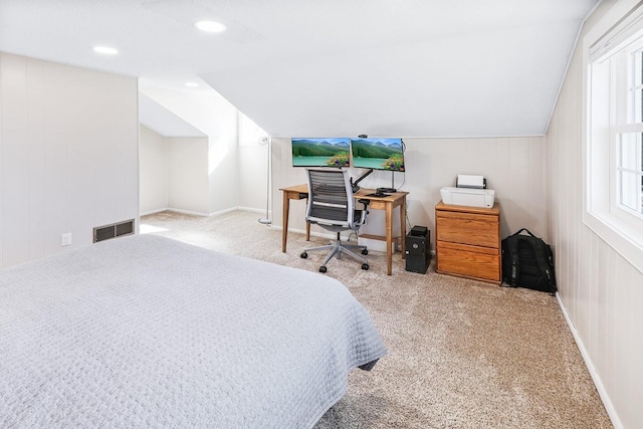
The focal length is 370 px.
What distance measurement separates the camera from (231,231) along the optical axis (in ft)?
16.8

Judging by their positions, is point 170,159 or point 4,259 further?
point 170,159

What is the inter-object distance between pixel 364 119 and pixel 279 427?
343 centimetres

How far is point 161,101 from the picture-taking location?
4.89 m

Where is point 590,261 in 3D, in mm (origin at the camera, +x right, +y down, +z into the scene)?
(1451, 255, 1978)

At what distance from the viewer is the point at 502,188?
3703 millimetres

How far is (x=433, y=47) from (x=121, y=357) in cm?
270

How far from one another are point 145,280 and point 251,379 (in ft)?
2.67

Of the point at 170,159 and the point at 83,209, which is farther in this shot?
the point at 170,159

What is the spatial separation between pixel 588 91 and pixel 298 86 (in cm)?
239

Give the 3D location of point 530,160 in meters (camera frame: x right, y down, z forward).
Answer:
(2.03, -0.53, 3.55)

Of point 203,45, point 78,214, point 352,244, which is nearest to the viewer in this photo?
point 203,45

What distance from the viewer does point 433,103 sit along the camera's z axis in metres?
3.38

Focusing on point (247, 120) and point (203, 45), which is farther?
point (247, 120)

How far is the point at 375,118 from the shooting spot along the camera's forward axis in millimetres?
3871

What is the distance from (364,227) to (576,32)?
2769 millimetres

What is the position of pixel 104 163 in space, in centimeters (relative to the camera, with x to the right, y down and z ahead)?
(-217, -51, 367)

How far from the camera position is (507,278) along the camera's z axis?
3227mm

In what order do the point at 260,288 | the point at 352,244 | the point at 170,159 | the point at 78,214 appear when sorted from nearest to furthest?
the point at 260,288, the point at 78,214, the point at 352,244, the point at 170,159

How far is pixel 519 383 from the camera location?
1.89 meters

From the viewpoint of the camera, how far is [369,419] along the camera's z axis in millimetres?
1632

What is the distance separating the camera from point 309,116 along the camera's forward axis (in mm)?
4137

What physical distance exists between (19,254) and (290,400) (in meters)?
3.25
